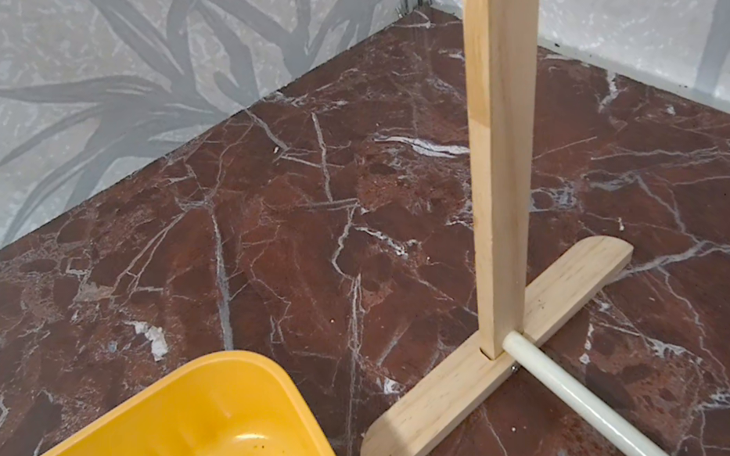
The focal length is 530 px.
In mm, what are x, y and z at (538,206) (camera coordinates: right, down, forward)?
(137, -17, 415)

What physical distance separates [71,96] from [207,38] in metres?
0.157

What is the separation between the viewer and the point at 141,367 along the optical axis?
38.9cm

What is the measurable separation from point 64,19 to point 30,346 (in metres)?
0.297

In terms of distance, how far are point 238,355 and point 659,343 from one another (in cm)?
25.2

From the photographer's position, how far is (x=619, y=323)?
33.6cm

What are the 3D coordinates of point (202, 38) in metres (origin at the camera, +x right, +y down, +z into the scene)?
(-0.188, -0.205, 0.605)

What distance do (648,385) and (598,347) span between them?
0.109 feet

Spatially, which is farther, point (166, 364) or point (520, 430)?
point (166, 364)

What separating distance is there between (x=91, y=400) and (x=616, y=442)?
33.9 cm

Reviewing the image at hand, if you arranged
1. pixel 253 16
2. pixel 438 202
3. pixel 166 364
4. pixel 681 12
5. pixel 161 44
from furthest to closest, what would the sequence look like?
1. pixel 253 16
2. pixel 161 44
3. pixel 681 12
4. pixel 438 202
5. pixel 166 364

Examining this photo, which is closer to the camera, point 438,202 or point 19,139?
point 438,202

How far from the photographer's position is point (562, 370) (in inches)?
12.75

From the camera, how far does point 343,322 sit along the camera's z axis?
0.378 meters

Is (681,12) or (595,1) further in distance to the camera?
(595,1)

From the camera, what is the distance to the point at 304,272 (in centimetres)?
41.8

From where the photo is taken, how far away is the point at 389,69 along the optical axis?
60.0 centimetres

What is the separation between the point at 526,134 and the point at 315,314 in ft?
0.729

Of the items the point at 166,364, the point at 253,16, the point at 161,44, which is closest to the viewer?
the point at 166,364

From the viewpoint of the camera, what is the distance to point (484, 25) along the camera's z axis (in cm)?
17.4

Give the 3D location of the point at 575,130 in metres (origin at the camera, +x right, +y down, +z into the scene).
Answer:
(0.187, -0.082, 0.464)

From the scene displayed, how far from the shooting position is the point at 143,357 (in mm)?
395

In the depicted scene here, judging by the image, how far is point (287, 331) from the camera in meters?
0.384
